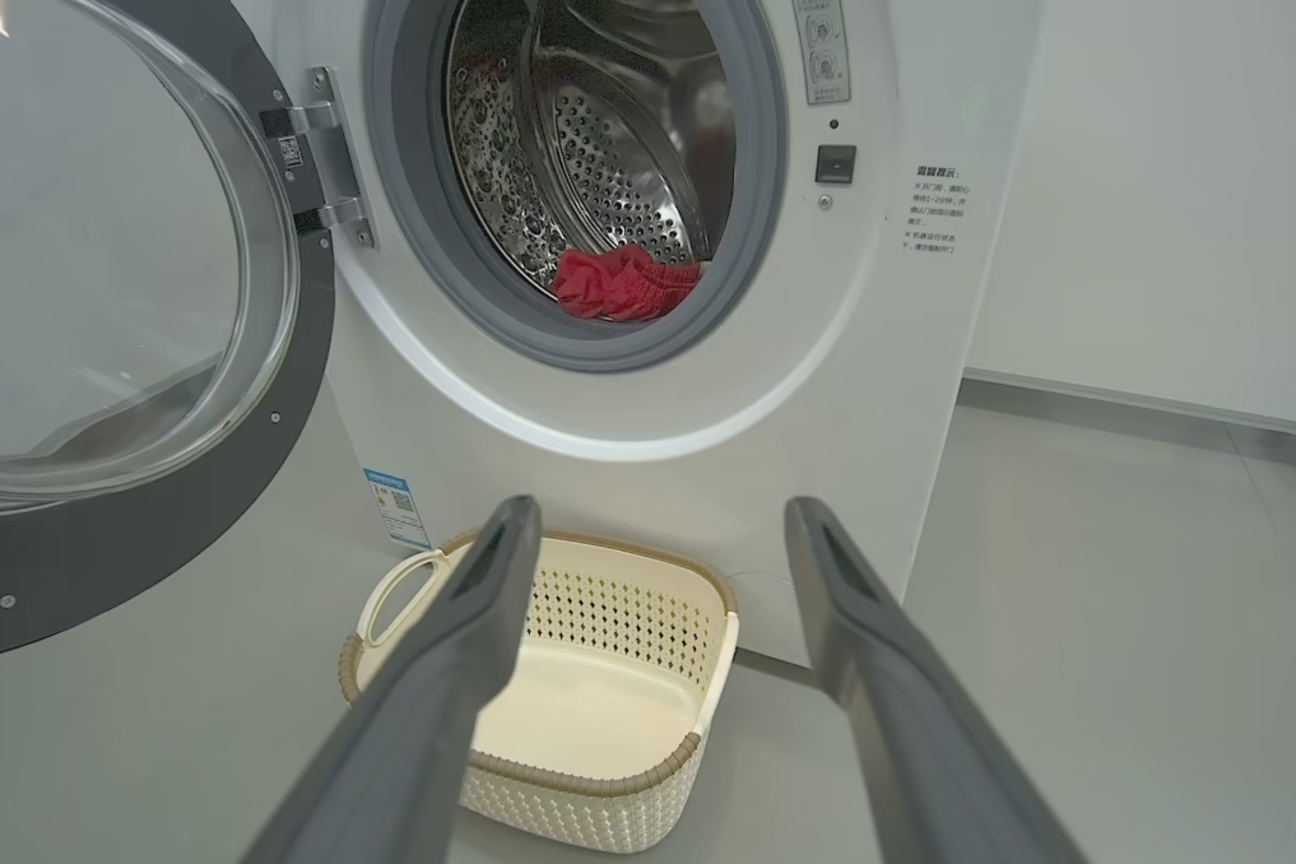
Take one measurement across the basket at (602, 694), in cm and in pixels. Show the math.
Real span ≈ 22.8 cm
Edge pixels: (559, 840), (646, 549)
Span in the image = sqrt((646 - 559)^2 + (840 - 549)^2) = 304 px
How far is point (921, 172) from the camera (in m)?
0.32
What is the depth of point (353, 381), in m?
0.61
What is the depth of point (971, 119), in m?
0.30
